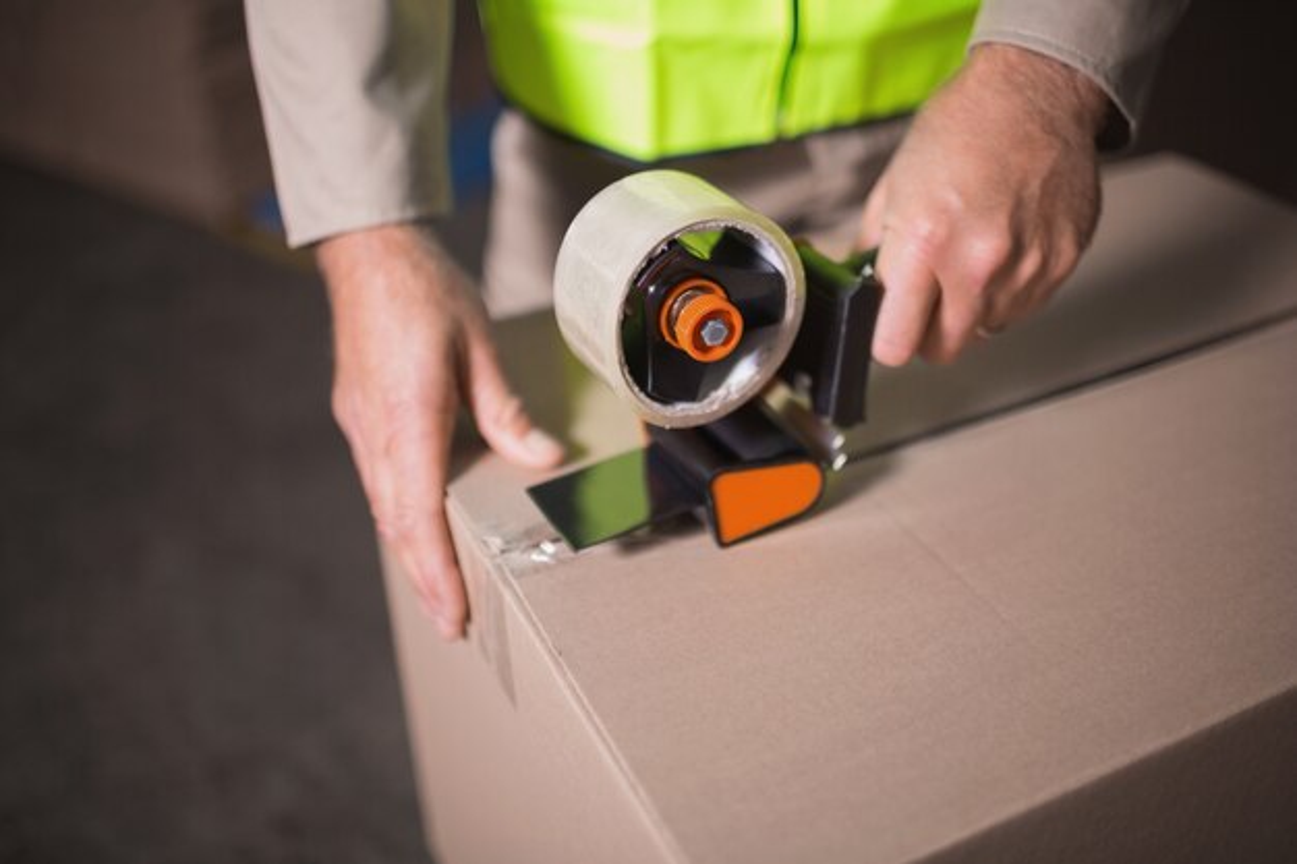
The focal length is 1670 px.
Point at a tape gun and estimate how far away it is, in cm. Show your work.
Position in the image: (707, 361)
Edge pixels: (695, 179), (719, 543)
Size in the image = √((719 - 695)² + (543 - 179)²) = 365 px
Physical size ≈ 16.2 cm
Depth = focal length · physical size / size in the image = 1670 · 16.2 / 365 = 74.1 cm
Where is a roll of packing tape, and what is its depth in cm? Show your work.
Position in the image: (628, 291)
Edge pixels: (585, 208), (769, 378)
Size in the image = √((769 - 585)² + (378 - 208)²) = 251 px
Physical size ≈ 10.6 cm
Depth = focal length · physical size / size in the image = 1670 · 10.6 / 251 = 70.5 cm
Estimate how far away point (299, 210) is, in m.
0.868
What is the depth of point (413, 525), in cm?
81.4
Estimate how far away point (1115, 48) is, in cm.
81.6
